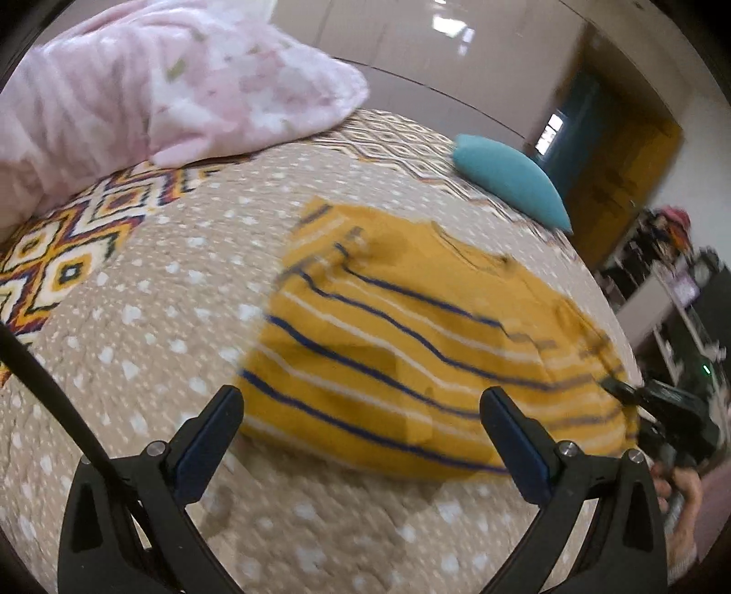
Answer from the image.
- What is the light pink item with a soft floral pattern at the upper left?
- It is a piece of soft bedding, such as a blanket or duvet.
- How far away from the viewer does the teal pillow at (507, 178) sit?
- 0.631 m
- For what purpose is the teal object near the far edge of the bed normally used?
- Resting one's head
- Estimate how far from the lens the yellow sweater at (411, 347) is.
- 0.182 m
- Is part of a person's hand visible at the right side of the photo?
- Yes, it is.
